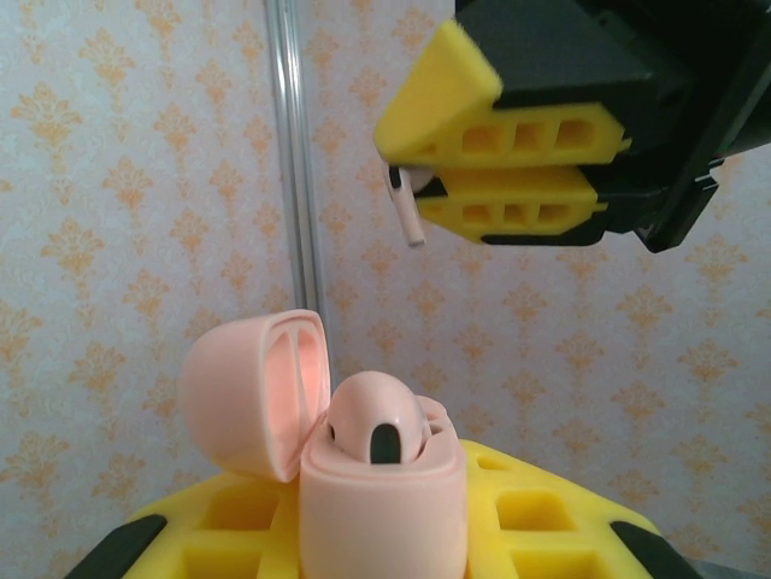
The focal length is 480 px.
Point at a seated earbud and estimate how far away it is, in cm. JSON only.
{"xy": [376, 419], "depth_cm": 5.8}
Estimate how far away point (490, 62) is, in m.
0.116
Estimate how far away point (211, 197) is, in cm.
60.4
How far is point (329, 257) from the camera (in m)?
0.757
